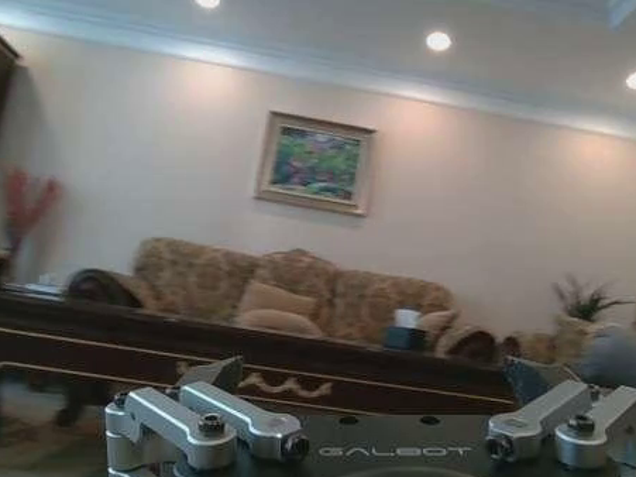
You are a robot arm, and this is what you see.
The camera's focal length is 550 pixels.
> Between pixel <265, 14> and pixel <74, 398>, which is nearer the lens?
Pixel <74, 398>.
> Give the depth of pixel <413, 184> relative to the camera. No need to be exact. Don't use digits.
Four hundred fourteen centimetres.
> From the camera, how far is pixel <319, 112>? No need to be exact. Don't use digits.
Four hundred twenty centimetres.
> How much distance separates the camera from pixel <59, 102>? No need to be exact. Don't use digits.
Four hundred eleven centimetres.
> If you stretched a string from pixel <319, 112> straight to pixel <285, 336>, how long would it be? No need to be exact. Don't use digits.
Two hundred eighty-one centimetres.
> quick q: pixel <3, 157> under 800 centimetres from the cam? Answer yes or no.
Yes.
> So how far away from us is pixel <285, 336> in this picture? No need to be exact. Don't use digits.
One hundred sixty-nine centimetres.
